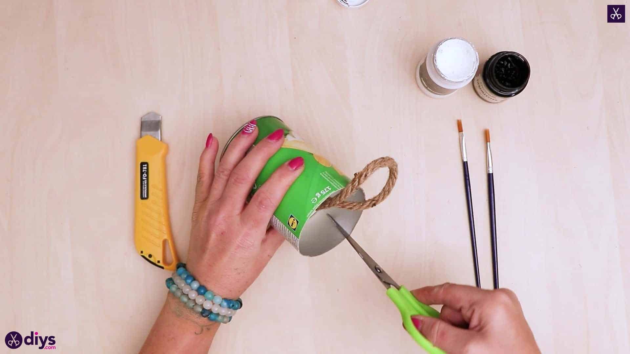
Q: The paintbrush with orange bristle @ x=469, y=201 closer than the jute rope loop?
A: no
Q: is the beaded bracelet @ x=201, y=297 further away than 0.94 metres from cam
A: no
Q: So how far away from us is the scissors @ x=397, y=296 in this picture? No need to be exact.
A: Maybe 0.55 metres.
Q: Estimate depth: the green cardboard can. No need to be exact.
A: Close to 0.54 metres.
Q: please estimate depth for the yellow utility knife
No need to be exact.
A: Close to 0.65 metres.
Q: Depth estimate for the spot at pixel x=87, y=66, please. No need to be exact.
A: Depth: 0.67 metres.
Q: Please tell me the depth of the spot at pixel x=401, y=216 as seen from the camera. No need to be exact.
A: The camera is 0.66 metres from the spot at pixel x=401, y=216.
